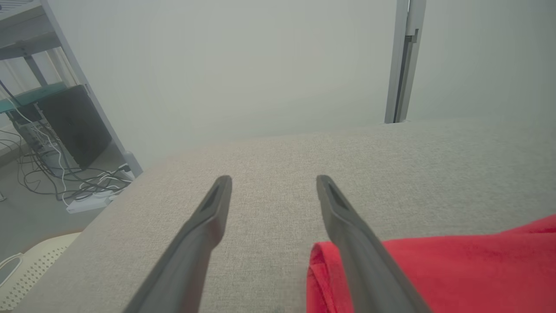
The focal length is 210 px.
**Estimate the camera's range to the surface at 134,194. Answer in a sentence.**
The surface at 134,194 sits 34.2 cm from the camera.

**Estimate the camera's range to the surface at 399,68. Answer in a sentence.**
The surface at 399,68 sits 57.0 cm from the camera.

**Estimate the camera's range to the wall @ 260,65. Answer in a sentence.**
The wall @ 260,65 sits 62.1 cm from the camera.

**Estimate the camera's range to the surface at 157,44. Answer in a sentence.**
The surface at 157,44 sits 60.2 cm from the camera.

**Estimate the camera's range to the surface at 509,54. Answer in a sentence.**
The surface at 509,54 sits 55.7 cm from the camera.

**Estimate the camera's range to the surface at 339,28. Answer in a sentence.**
The surface at 339,28 sits 56.0 cm from the camera.

